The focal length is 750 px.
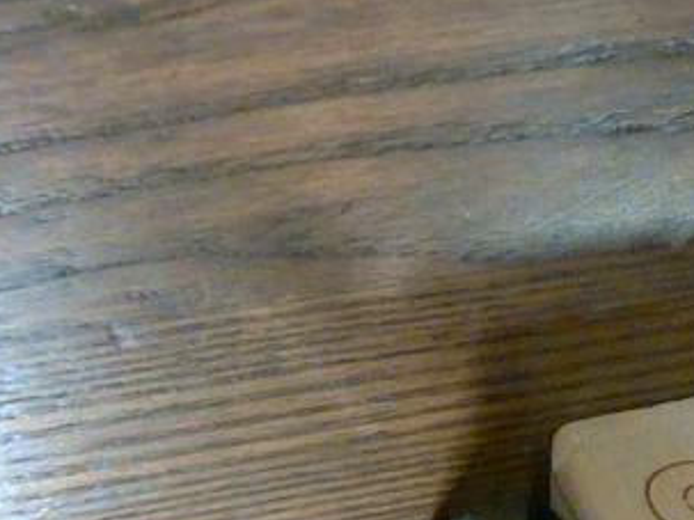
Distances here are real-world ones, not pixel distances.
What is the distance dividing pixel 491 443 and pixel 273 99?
0.154 feet

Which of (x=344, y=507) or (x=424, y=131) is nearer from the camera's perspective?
(x=424, y=131)

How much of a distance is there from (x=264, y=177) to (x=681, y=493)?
0.172 feet

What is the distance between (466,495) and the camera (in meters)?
0.090

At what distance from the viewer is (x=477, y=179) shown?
6.9 centimetres

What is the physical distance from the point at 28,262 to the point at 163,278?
0.011 m

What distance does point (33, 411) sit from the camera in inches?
3.08

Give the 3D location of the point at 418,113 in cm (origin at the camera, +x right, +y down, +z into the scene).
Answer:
(0.6, -1.3, 6.5)

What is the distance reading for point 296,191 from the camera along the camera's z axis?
68 mm

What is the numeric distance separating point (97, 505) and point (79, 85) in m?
0.047

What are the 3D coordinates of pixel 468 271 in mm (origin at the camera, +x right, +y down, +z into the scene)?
(12, 1, 74)

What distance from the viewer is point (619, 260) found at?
0.074 metres

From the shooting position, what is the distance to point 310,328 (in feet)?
0.248

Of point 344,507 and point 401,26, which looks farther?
point 344,507

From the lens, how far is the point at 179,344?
0.248 ft

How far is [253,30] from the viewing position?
0.201ft

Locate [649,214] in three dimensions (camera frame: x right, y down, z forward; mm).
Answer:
(30, -5, 72)

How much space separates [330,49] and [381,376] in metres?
0.035

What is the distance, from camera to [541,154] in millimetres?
68

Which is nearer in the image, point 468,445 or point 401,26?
point 401,26

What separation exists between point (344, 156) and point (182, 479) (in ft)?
0.137
